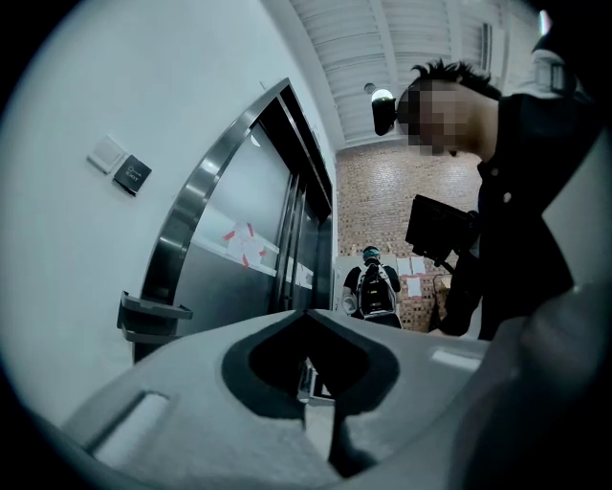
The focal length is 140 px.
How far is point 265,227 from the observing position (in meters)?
1.11

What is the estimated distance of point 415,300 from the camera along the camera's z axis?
1.88m

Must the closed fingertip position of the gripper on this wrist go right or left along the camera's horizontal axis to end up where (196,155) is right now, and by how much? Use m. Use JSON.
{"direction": "left", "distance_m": 0.431}

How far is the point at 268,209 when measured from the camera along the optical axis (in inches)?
45.89

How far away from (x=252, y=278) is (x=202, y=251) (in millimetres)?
401

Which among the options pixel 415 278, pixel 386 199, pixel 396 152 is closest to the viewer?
pixel 415 278

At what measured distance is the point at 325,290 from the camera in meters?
1.98

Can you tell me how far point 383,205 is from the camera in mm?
2789

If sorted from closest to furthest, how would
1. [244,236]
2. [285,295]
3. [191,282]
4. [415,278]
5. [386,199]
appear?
[191,282] → [244,236] → [285,295] → [415,278] → [386,199]

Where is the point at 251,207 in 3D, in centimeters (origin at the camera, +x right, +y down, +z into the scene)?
(-39.6, -24.8, 97.9)

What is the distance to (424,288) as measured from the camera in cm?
189.1

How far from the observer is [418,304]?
1.83m

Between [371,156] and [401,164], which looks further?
[371,156]

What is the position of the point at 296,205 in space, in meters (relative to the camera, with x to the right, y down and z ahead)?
(-0.113, -0.435, 1.676)

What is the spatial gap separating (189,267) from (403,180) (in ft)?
12.86

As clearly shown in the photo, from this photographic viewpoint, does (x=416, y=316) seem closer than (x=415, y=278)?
Yes

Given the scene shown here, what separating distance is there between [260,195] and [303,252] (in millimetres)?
929

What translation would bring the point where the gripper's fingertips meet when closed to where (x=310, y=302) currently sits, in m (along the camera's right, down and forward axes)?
(0.043, 0.756, 1.715)

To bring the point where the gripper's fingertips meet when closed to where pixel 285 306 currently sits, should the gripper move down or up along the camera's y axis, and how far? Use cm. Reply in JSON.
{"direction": "down", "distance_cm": 49.5}

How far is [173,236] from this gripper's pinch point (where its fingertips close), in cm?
46.3

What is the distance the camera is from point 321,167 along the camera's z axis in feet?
7.40

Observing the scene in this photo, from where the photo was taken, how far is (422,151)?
2953mm

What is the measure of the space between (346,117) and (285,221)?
4364mm

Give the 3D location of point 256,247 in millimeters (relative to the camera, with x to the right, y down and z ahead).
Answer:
(-356, 39, 1002)

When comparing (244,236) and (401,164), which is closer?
(244,236)

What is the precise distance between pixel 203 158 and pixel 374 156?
4.34 m

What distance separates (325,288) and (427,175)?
11.403 feet
